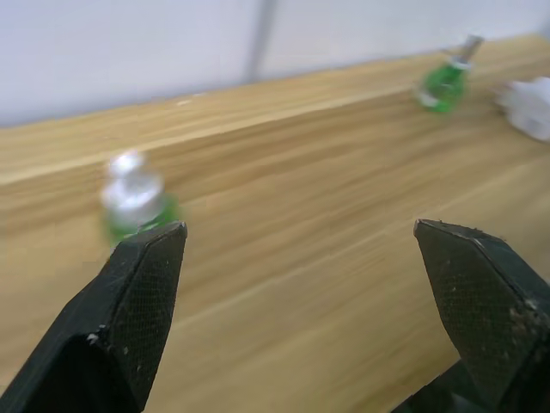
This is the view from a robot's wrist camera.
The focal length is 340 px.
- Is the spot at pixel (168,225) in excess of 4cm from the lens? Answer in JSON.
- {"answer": true}
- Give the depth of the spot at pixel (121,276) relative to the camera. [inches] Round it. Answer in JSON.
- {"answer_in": 3}
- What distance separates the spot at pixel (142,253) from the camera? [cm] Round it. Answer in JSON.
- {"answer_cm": 7}
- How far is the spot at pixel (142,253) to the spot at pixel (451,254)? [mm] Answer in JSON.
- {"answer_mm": 73}
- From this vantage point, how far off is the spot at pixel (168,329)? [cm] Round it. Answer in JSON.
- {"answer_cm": 8}
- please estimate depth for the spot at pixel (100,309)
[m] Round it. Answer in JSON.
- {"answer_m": 0.06}
